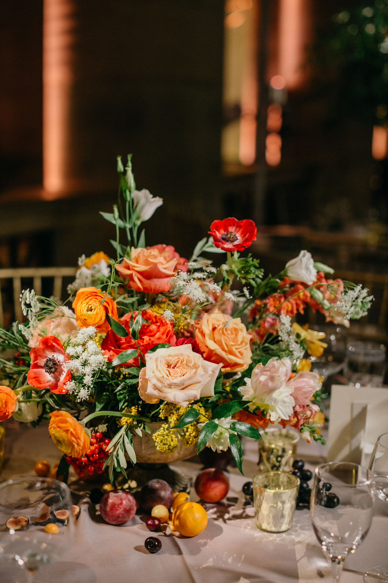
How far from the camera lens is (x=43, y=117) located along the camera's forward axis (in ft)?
12.6

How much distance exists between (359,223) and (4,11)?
3.96 meters

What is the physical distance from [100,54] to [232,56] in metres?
4.73

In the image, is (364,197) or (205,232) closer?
(205,232)

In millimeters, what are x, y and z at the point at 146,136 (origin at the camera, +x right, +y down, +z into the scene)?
(-397, -1291, 4191)

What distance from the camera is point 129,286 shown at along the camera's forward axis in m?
0.98

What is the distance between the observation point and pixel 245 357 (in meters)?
0.82

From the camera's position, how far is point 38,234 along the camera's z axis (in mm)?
3324

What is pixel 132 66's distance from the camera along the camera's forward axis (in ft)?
13.3

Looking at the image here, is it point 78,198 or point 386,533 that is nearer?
point 386,533

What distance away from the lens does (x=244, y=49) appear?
791cm

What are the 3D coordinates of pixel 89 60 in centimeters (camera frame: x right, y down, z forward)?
(-80, -176, 385)

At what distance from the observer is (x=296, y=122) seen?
7.94m

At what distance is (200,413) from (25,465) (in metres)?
0.49

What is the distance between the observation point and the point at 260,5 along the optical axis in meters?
5.70

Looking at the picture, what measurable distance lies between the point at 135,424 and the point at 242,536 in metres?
0.27

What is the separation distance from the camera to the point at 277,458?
3.33 ft

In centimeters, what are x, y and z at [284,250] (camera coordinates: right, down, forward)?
(69, -31, 385)

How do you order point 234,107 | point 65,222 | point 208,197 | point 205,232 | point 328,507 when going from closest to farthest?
point 328,507
point 205,232
point 65,222
point 208,197
point 234,107

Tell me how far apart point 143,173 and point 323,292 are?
344 centimetres

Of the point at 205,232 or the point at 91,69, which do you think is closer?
the point at 205,232

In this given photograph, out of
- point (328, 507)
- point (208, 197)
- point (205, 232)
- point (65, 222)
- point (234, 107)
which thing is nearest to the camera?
point (328, 507)

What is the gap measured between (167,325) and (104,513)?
1.11 ft
